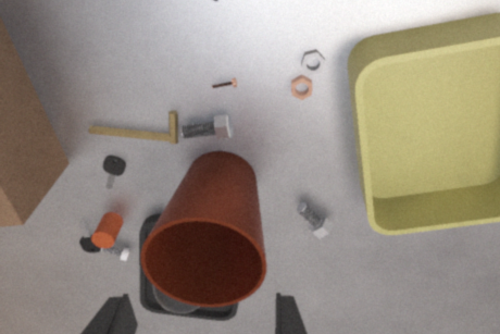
> Left or right of the gripper: the nut at pixel column 315, row 67?
right
> Is the gripper's aim off the bolt at pixel column 209, row 128 by no more than 2in?
no
> Where does the hex key at pixel column 144, row 134 sit, left or right, with respect to the gripper?
left
